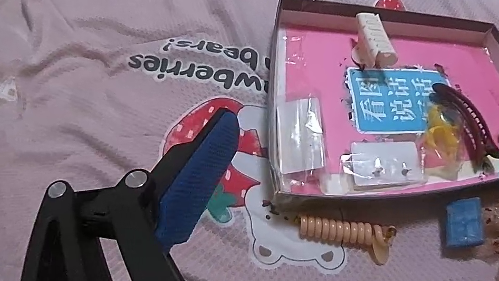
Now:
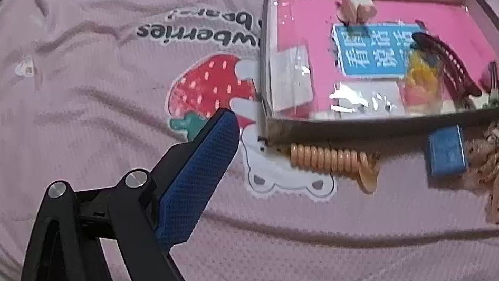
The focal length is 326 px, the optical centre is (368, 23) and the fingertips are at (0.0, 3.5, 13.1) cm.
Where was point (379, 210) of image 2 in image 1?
out of view
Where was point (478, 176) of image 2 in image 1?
[493, 247]
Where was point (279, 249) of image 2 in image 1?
out of view
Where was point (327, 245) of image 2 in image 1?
out of view
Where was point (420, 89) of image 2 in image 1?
[440, 151]
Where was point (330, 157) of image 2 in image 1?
[342, 230]
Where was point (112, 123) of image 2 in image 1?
[99, 173]
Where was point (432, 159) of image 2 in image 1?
[448, 231]
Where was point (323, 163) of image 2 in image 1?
[335, 235]
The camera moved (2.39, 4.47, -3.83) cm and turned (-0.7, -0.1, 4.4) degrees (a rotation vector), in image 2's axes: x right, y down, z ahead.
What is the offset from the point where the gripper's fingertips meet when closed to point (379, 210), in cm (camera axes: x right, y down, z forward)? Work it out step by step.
Match in image 1: out of view, so can't triangulate
Depth by eye ≈ 23.0 cm
Right of the camera ≈ 0.9 cm
Down from the camera ≈ 15.0 cm
Offset = (right, down, depth) - fingertips = (0.9, 15.0, 23.0) - (0.0, 3.5, 13.1) = (0.9, 11.5, 9.9) cm
Between the fingers? no
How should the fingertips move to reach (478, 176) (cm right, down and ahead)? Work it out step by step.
Match in image 1: (493, 247)
Lens distortion: too large to triangulate
Depth by eye ≈ 25.4 cm
Right of the camera ≈ 9.7 cm
Down from the camera ≈ 13.6 cm
Offset = (right, down, depth) - fingertips = (9.7, 13.6, 25.4) - (0.0, 3.5, 13.1) = (9.7, 10.1, 12.3) cm
Between the fingers? no
